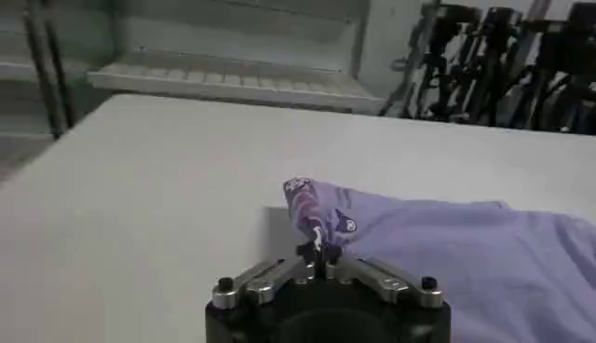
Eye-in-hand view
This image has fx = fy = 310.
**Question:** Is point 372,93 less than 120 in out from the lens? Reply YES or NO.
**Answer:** YES

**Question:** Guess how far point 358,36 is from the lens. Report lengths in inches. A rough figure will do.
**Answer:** About 50 in

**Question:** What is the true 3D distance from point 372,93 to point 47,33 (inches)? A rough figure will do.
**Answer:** About 45 in

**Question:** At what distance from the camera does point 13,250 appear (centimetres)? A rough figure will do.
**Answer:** About 23 cm

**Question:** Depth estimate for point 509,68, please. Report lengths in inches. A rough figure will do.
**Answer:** About 56 in

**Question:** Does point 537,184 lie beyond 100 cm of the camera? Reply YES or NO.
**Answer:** NO

